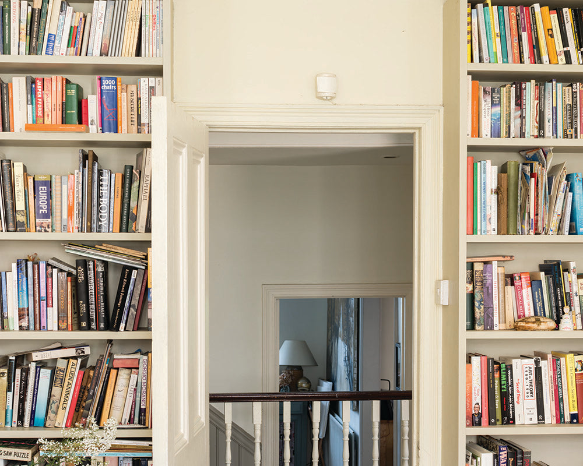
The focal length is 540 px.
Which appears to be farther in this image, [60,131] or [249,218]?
[249,218]

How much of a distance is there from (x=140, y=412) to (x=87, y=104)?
1.21m

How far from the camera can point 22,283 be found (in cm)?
206

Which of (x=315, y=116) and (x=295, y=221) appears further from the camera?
(x=295, y=221)

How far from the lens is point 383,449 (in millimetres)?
5500

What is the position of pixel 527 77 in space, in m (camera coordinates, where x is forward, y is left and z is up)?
(2.19, -0.96, 0.64)

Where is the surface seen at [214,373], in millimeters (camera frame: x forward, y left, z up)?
(4613, 660, -1213)

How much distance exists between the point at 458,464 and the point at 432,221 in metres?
0.94

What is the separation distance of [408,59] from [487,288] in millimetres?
978

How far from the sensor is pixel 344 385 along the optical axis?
20.0 ft

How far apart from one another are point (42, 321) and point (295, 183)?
2.90 meters

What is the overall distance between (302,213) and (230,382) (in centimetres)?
158

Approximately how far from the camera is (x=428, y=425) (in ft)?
7.18

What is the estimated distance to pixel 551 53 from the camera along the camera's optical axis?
6.89 ft

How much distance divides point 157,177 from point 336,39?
3.45ft

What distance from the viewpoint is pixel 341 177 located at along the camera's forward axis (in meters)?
4.67

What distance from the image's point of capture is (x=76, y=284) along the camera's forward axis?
2.09m

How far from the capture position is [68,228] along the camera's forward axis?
6.77 ft

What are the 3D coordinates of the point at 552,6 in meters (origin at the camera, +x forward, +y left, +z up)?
(2.18, -1.06, 0.92)

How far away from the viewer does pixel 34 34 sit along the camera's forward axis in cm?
205

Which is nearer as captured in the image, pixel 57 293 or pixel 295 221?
pixel 57 293
